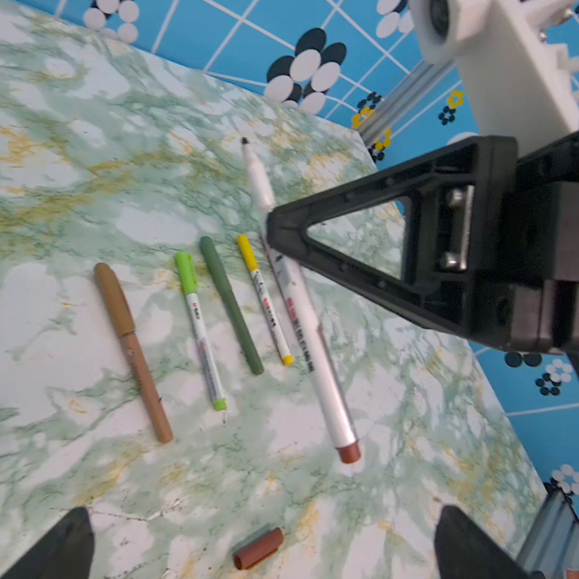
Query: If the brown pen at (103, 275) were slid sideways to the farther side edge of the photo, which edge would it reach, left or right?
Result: Right.
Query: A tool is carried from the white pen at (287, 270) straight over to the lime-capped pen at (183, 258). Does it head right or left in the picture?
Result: Left.
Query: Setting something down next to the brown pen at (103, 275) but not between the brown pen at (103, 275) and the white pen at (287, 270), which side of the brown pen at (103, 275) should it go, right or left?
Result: Left.
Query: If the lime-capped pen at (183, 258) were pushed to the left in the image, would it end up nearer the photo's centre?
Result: No.
